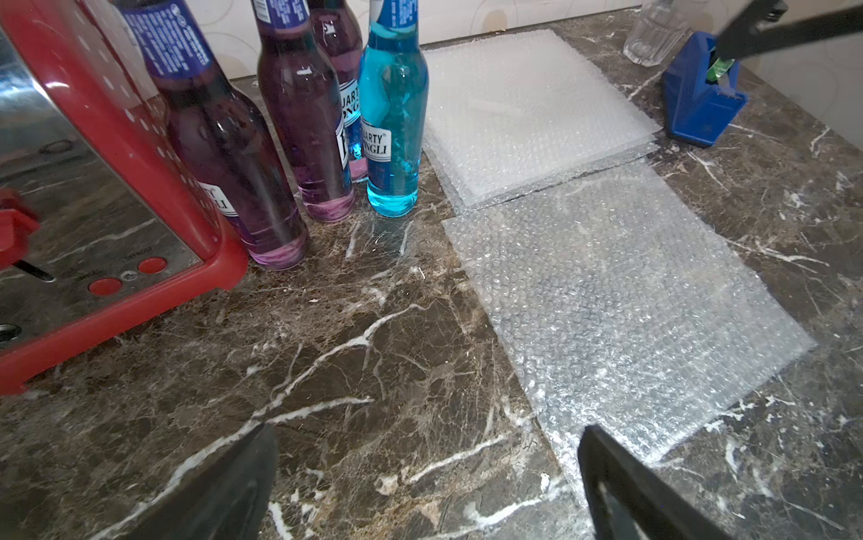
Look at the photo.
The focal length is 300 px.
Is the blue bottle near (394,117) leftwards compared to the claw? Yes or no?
Yes.
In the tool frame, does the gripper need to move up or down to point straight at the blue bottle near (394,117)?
up
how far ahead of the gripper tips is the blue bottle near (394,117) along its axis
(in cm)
18.6
